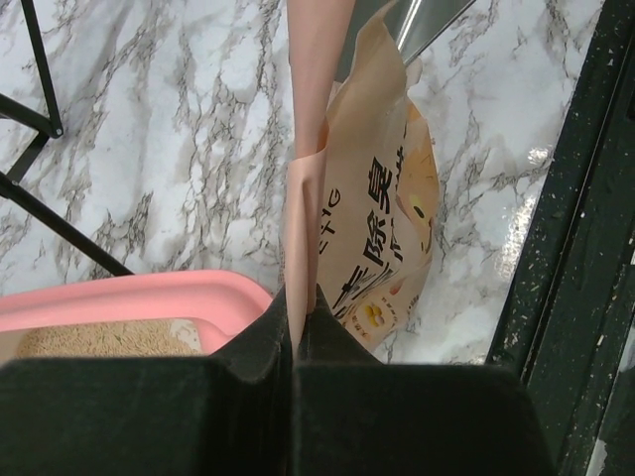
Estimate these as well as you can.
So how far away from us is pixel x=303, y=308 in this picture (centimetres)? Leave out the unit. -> 10.8
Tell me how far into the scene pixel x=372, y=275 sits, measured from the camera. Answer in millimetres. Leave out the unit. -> 177
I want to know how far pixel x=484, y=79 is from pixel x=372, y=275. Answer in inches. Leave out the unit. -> 11.7
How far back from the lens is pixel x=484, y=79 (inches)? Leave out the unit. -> 14.8
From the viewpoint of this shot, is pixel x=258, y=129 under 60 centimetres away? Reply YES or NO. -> YES
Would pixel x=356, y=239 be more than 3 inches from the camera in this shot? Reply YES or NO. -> YES
